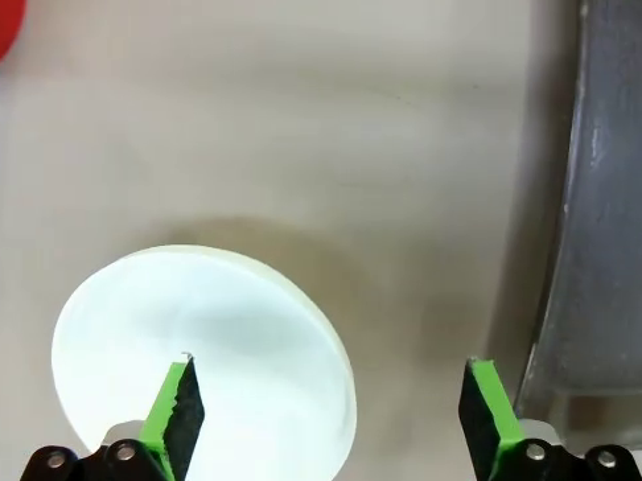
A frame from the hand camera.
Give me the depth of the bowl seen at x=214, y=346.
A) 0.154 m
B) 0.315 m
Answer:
A)
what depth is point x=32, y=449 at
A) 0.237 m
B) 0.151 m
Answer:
A)
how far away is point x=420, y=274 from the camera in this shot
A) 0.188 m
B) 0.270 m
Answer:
A)
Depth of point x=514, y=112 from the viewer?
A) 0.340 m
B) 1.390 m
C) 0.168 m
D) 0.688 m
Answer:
C)
